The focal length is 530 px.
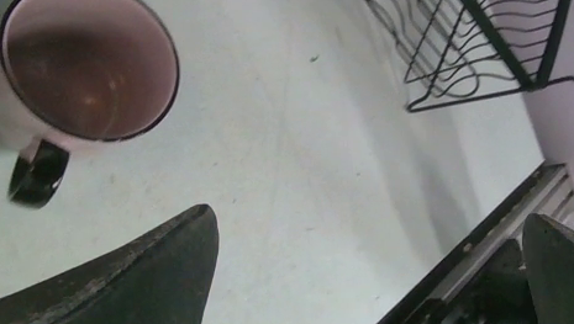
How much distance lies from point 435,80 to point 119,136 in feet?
1.322

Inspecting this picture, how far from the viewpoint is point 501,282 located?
0.565 meters

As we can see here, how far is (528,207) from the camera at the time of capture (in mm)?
693

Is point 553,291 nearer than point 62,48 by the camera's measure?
Yes

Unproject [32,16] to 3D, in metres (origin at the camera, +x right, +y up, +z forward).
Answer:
(-0.135, 0.079, 0.311)

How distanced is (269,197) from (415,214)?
0.609 feet

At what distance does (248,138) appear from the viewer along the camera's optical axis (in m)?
0.445

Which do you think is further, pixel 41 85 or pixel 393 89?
pixel 393 89

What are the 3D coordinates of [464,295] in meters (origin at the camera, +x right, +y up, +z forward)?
(0.196, -0.148, 0.562)

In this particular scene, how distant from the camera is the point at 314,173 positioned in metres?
0.479

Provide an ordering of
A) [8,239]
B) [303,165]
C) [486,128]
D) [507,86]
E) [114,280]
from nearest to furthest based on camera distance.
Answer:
[114,280]
[8,239]
[303,165]
[486,128]
[507,86]

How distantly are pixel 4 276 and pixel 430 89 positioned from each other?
0.436 meters

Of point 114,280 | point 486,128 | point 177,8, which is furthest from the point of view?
point 486,128

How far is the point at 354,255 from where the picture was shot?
0.492 meters

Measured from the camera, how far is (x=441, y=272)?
56.7 centimetres

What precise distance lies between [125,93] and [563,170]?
0.675m

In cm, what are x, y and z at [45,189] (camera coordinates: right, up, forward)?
(-11.6, -1.3, 28.1)

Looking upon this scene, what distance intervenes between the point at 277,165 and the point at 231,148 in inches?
1.75

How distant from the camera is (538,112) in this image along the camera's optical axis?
2.546 feet

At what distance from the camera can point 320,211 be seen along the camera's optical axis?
477 mm

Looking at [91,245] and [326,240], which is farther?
[326,240]

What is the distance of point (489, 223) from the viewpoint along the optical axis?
25.42 inches

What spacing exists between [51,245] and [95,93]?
10.0 cm
